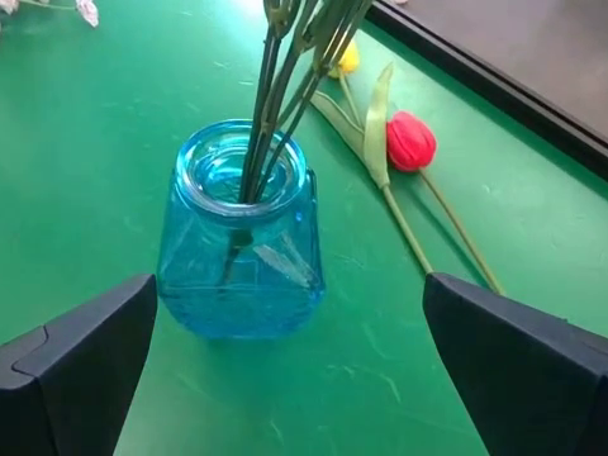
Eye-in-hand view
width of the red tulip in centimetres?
about 3.5 centimetres

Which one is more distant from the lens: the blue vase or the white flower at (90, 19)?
the white flower

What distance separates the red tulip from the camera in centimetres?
about 29.9 centimetres

